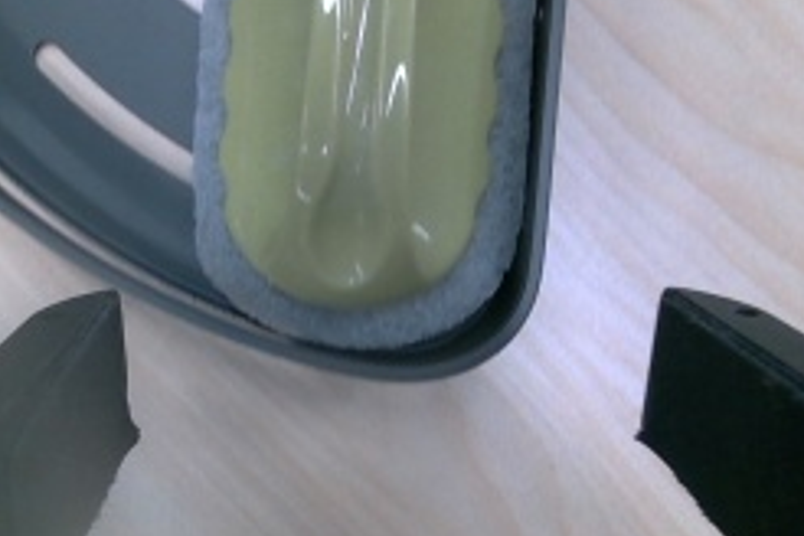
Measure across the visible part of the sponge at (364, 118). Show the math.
Real size ≈ 8.0 cm
Edge pixels: (196, 109), (529, 127)
Size in the image = √((529 - 196)² + (127 - 109)²) = 333 px
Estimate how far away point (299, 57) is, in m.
0.155
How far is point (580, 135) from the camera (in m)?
0.193
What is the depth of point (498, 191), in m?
0.167
